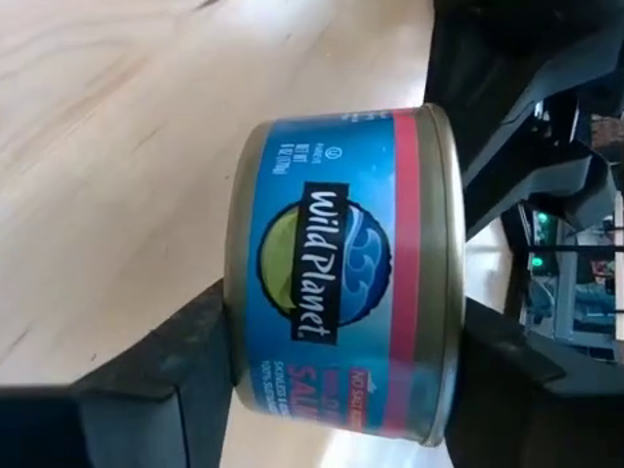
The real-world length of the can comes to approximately 0.068 meters.
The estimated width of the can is 0.044 meters.
